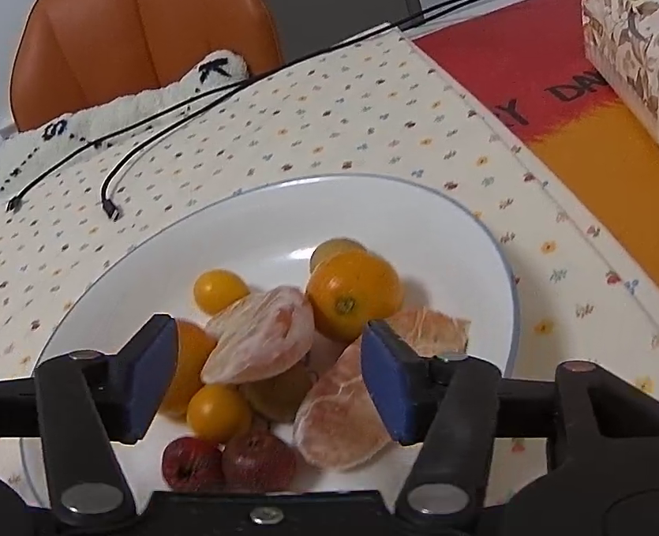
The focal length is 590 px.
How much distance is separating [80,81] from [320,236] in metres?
0.754

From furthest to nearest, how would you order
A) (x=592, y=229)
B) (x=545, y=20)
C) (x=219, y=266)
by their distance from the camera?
(x=545, y=20) → (x=219, y=266) → (x=592, y=229)

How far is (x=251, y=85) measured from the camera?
0.548m

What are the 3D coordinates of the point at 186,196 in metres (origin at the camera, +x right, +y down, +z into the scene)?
(-0.100, -0.049, 0.405)

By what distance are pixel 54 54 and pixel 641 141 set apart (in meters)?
0.870

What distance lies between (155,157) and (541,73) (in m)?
0.323

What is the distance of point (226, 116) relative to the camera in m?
0.505

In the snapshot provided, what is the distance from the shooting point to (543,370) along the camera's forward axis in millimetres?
214

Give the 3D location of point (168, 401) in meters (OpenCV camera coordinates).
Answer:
(-0.065, 0.056, 0.233)

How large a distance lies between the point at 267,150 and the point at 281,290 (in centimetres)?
22.3

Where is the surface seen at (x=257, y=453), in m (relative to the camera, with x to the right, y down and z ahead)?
(-0.024, 0.065, 0.199)

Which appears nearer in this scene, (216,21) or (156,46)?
(216,21)

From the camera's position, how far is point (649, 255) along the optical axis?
242 millimetres

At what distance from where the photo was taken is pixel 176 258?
0.982 ft

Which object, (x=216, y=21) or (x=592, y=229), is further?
(x=216, y=21)

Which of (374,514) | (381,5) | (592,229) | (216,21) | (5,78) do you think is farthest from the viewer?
(381,5)

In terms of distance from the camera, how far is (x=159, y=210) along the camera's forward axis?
40.6 centimetres

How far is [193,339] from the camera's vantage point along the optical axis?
0.772ft

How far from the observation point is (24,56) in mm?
828

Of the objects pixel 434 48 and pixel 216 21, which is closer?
pixel 434 48

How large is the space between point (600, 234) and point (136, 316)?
0.227m

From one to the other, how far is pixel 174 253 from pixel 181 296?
2.3cm

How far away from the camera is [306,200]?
11.61 inches
